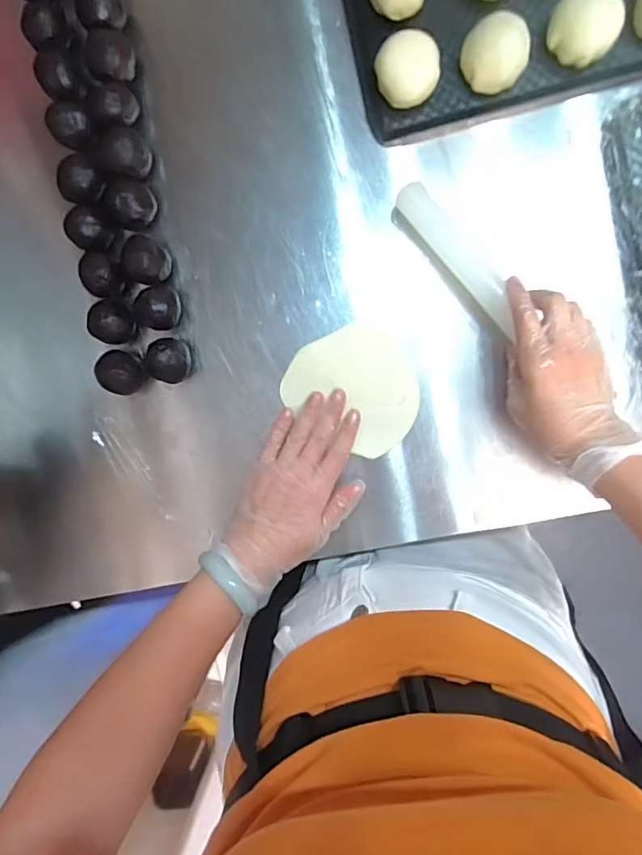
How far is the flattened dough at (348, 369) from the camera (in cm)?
46.5
